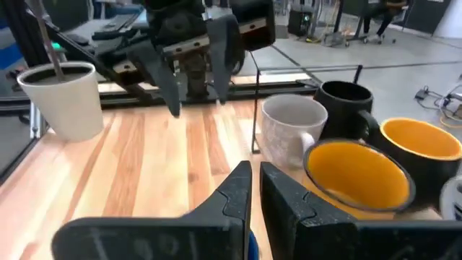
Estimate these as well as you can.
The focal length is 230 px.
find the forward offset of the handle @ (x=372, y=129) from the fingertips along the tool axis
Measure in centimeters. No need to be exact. Around 21 centimeters.
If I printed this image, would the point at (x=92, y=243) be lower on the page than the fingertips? Yes.
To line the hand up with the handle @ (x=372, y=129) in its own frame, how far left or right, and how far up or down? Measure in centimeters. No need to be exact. 19 centimeters right; 6 centimeters down.
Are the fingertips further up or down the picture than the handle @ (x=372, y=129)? Down.
